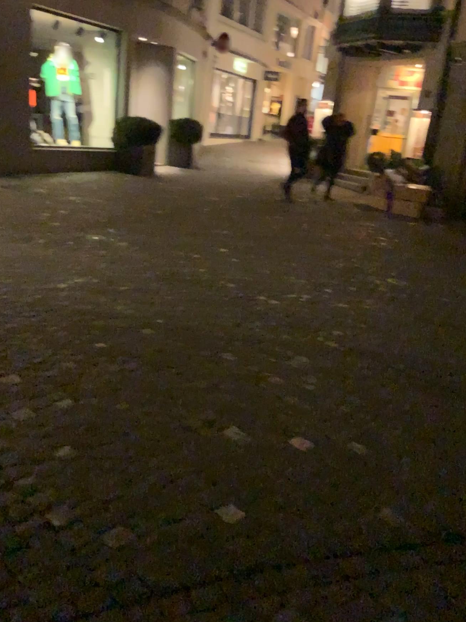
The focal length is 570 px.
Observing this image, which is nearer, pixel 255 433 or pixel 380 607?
pixel 380 607

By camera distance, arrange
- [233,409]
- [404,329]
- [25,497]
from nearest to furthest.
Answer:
[25,497]
[233,409]
[404,329]

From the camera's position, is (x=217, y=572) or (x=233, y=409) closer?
(x=217, y=572)

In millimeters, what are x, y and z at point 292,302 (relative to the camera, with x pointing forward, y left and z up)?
(4570, -479, 66)

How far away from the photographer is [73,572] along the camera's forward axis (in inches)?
68.9

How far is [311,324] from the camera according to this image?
163 inches

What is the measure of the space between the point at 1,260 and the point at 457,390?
3.66 m

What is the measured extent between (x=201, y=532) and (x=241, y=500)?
245mm

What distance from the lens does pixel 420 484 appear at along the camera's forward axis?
7.98ft

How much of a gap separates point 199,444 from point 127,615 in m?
0.93

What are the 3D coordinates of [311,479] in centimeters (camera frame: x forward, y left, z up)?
(237, -33, -70)

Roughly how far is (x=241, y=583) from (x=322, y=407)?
4.30 feet

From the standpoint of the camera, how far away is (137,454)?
237cm

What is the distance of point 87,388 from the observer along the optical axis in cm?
285

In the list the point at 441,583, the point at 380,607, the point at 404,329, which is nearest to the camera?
the point at 380,607

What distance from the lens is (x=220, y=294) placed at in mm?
4566

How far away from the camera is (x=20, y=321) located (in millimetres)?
3559

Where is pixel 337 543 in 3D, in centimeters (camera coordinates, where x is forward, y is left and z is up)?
(204, -38, -83)

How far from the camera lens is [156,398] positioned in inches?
112

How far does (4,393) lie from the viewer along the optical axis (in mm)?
2705

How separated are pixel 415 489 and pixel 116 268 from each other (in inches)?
129

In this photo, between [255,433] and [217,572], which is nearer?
[217,572]

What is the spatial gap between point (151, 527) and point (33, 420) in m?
0.85
